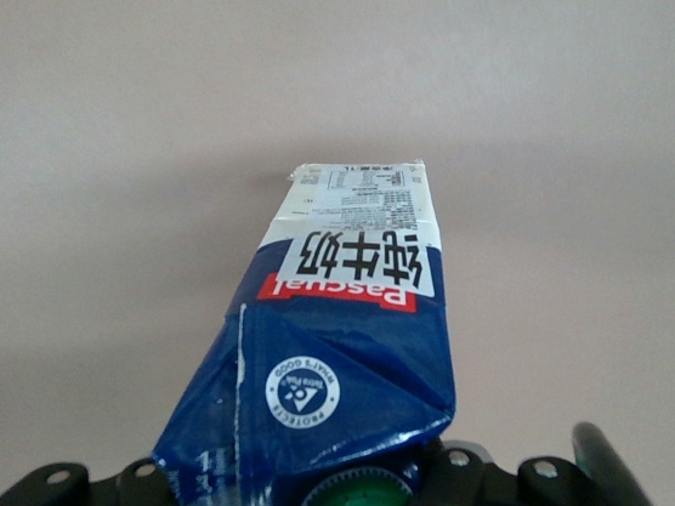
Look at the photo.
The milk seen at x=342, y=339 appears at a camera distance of 5 in.
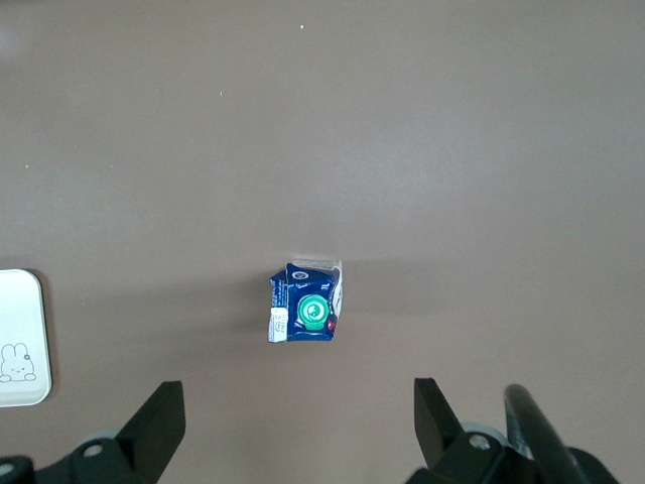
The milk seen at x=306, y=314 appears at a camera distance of 16 in.
